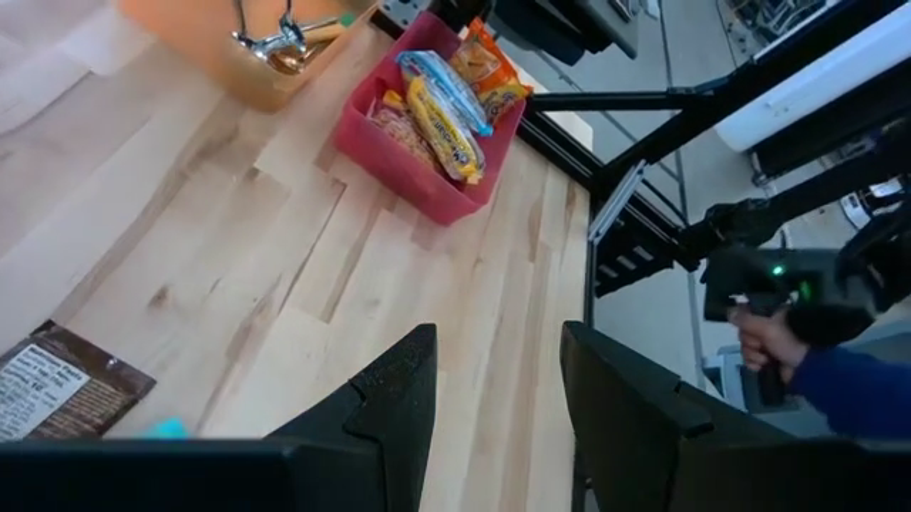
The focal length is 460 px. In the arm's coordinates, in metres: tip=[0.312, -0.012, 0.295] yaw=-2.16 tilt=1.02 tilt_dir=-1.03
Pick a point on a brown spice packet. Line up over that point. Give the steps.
Brown spice packet: pixel (71, 388)
Spot straight below the gripper: (230, 464)
Error right in the picture: about -0.107 m
Error up in the picture: about 0.037 m
Picture right, in the arm's axes = (cos(yaw), sin(yaw)) = (cos(-2.16), sin(-2.16)) = (-0.556, -0.831)
Picture up, in the arm's axes = (-sin(yaw), cos(yaw)) = (0.831, -0.556)
Move = error right * picture right + error up * picture up = -0.107 * (-0.556, -0.831) + 0.037 * (0.831, -0.556) = (0.090, 0.068) m
Target = tip + move = (0.312, -0.012) + (0.090, 0.068) = (0.402, 0.056) m
Distance to move = sqrt(0.090^2 + 0.068^2) = 0.113 m
Already lined up (within 0.02 m)? 0.113 >= 0.02, so no
